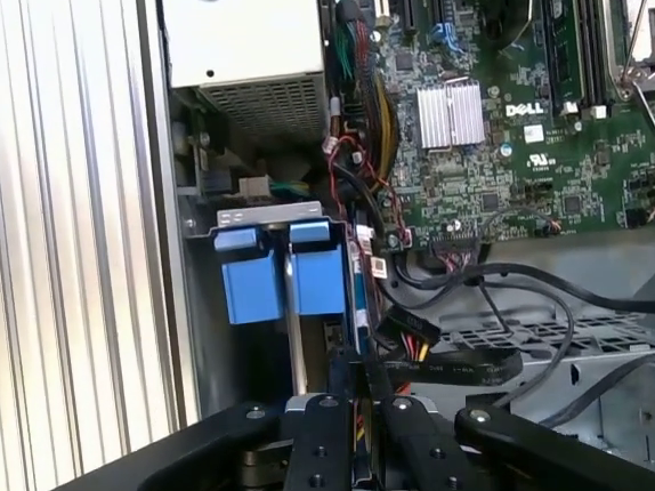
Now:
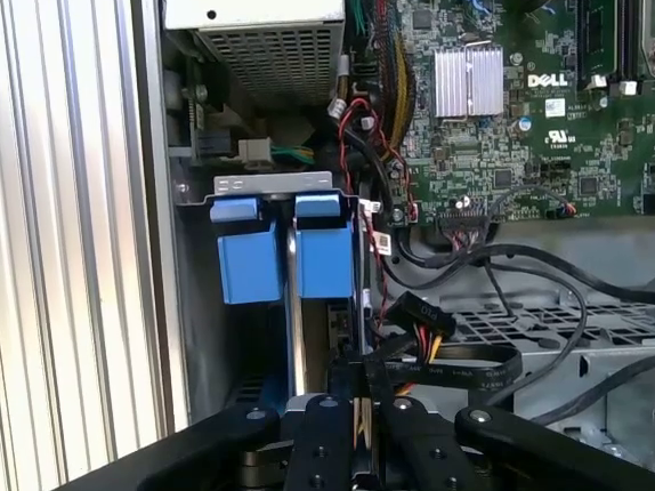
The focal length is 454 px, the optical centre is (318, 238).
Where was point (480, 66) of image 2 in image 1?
[460, 100]
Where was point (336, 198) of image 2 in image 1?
[325, 224]
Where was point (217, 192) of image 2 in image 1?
[220, 224]
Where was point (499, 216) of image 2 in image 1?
[489, 237]
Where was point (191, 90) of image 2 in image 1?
[195, 137]
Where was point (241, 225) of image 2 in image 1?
[242, 253]
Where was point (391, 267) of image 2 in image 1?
[390, 291]
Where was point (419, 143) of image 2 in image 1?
[409, 173]
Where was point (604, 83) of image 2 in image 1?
[575, 109]
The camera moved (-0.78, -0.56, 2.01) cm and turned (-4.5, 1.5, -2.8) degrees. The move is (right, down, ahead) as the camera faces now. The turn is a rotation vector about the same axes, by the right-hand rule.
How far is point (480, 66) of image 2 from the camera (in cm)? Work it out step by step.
Match in image 1: (460, 100)
Lens distortion: small
Corrected for the turn = (460, 100) rotated by (4.5, -1.5, 2.8) degrees = (458, 68)
Disparity in x = 458 - 480 = -22 px
Pixels from centre = 458 - 318 = 140 px
Depth = (focal length * move right - pixels from centre * move ahead) / disparity = (454 * (-0.78) - 140 * 2.01) / (-22) = (-354.12 - 281.4) / (-22) = -635.52 / (-22) = 28.9 cm
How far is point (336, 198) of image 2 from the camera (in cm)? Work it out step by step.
Match in image 1: (325, 224)
Lens distortion: small
Corrected for the turn = (325, 224) rotated by (4.5, -1.5, 2.8) degrees = (315, 188)
Disparity in x = 315 - 336 = -21 px
Pixels from centre = 315 - 318 = -3 px
Depth = (focal length * move right - pixels from centre * move ahead) / disparity = (454 * (-0.78) - (-3) * 2.01) / (-21) = (-354.12 - (-6.03)) / (-21) = -348.09 / (-21) = 16.6 cm
